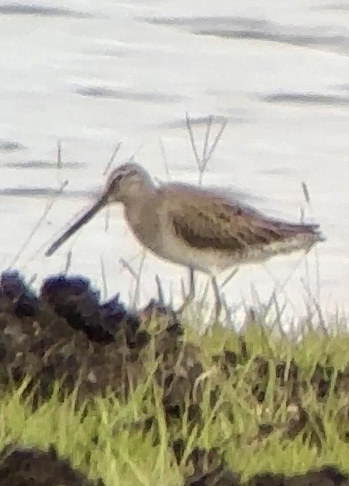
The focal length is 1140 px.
Does a 70mm opening suffice to grasp the bird @ (196, 225) across its width? Return JSON.
Answer:
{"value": false}
From where this photo was taken, how far away is the bird @ (196, 225), in mm? Return JSON.
Answer:
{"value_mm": 824}
